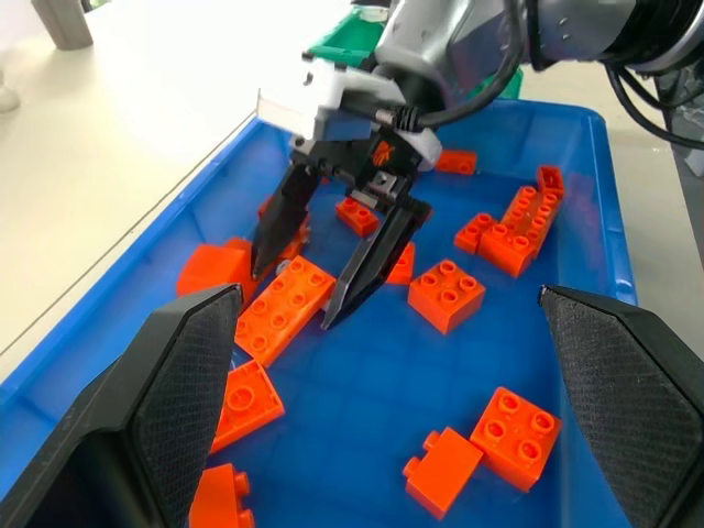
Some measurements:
### Give an estimate of the distance between the surface at (75, 284) and the surface at (369, 84).
(1) 38 millimeters
(2) 237 millimeters
(3) 128 millimeters
(4) 69 millimeters
(2)

### Tell which is farther away: the surface at (317, 299) or the surface at (75, 284).
(1) the surface at (75, 284)
(2) the surface at (317, 299)
(1)

### Ranking the surface at (369, 84) and the surface at (190, 257) by distance from the camera, which comes out farther?
(1) the surface at (369, 84)
(2) the surface at (190, 257)
(2)

### which is nearer, the surface at (223, 169) or the surface at (484, 99)
(1) the surface at (484, 99)
(2) the surface at (223, 169)
(1)

### Could you estimate how far the surface at (535, 209) is from the camera?
(1) 508 millimeters
(2) 285 millimeters
(3) 907 millimeters
(4) 1619 millimeters
(2)

### How far off is the surface at (317, 299) from the surface at (223, 169)?
(1) 98 millimeters
(2) 60 millimeters
(1)

### distance the surface at (190, 257) and the surface at (535, 209)
(1) 217 millimeters
(2) 346 millimeters
(1)

